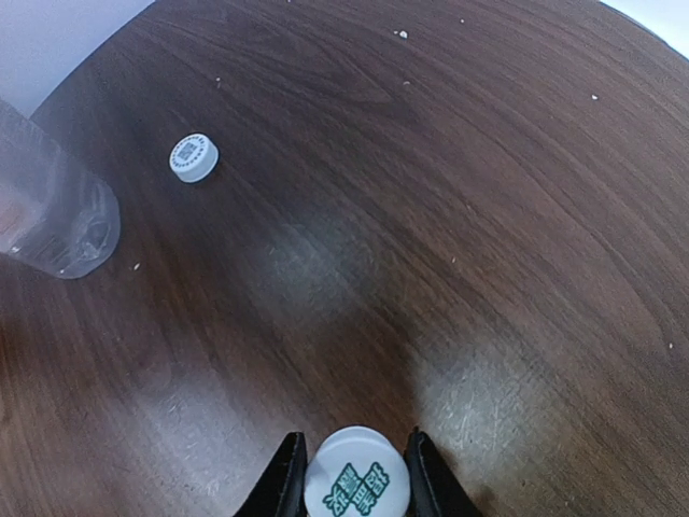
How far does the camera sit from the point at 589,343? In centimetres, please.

13.6

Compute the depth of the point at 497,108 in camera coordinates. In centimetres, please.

18.8

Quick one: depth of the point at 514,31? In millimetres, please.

212

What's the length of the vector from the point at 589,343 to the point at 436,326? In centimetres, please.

7.2

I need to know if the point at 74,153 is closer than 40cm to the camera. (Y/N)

Y.

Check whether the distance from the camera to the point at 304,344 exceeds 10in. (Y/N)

N.

